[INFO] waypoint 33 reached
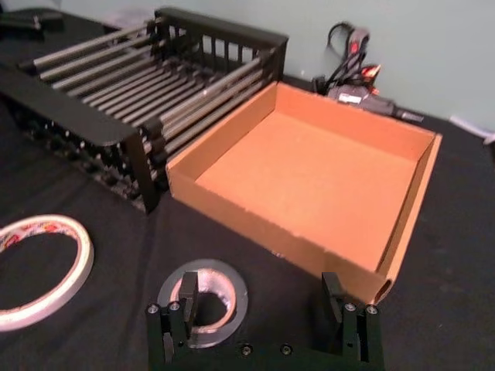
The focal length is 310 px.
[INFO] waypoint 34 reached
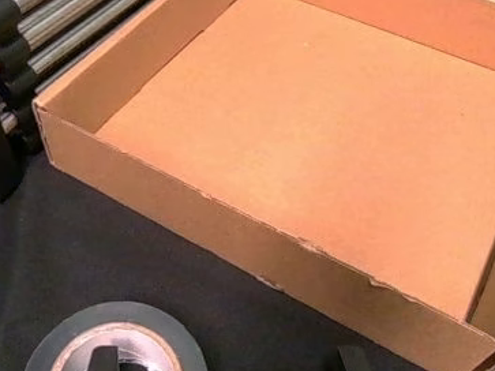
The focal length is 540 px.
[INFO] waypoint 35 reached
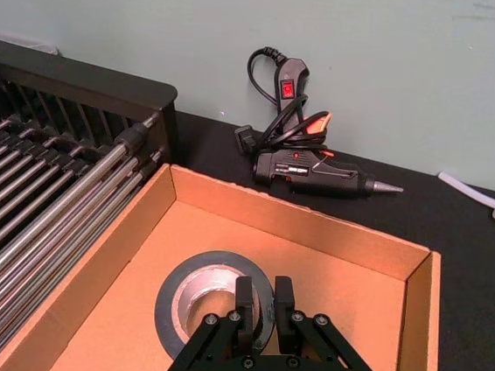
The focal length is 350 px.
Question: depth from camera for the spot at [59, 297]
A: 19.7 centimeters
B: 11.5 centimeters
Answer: A: 19.7 centimeters

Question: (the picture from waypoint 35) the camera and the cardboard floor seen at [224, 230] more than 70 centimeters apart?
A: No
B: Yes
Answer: A: No

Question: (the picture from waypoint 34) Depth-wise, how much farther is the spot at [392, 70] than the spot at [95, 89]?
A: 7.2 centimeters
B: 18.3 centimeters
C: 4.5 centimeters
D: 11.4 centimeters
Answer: A: 7.2 centimeters

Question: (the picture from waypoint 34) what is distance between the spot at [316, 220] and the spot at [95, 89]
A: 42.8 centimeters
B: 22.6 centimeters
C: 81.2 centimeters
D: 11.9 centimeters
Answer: D: 11.9 centimeters

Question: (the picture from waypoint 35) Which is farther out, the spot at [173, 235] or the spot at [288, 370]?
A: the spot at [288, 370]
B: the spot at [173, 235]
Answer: B: the spot at [173, 235]

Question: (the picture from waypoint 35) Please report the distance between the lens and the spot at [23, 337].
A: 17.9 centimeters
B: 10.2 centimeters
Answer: A: 17.9 centimeters

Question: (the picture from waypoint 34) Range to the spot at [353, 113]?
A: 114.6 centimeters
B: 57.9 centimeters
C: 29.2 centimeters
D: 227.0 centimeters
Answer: C: 29.2 centimeters

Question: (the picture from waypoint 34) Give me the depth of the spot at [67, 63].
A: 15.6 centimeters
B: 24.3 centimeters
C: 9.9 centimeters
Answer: B: 24.3 centimeters

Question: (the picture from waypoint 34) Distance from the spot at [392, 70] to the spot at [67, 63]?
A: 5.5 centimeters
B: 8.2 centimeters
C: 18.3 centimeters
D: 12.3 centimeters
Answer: C: 18.3 centimeters

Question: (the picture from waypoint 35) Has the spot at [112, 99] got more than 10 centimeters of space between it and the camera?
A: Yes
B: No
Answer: A: Yes

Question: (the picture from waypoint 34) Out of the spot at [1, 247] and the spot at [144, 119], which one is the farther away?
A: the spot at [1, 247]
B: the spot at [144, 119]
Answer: B: the spot at [144, 119]

